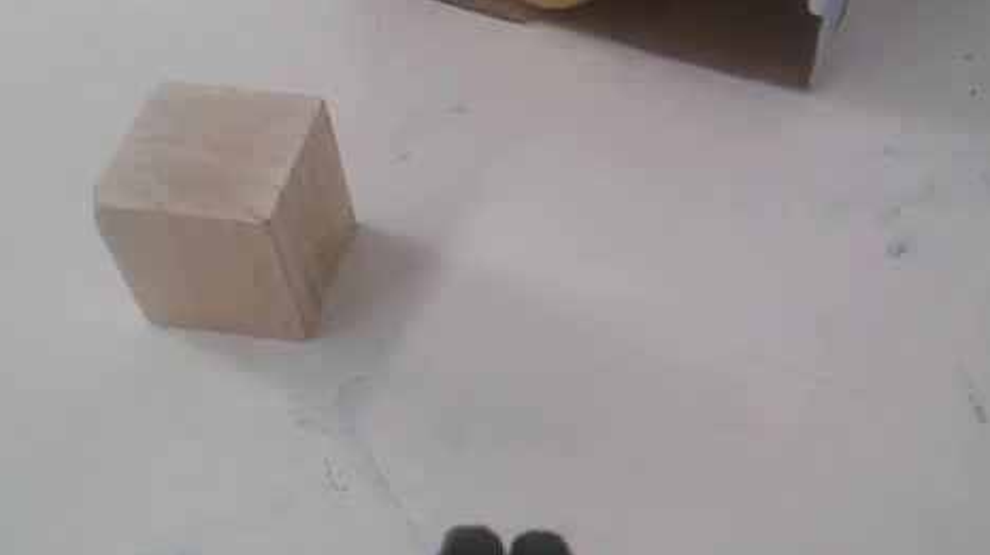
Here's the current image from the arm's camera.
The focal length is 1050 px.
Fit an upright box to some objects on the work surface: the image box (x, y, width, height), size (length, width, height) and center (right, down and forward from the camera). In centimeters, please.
wooden block: [94, 85, 262, 255], [6.2, 6.0, 6.6], [-9.0, -1.8, 37.3] cm

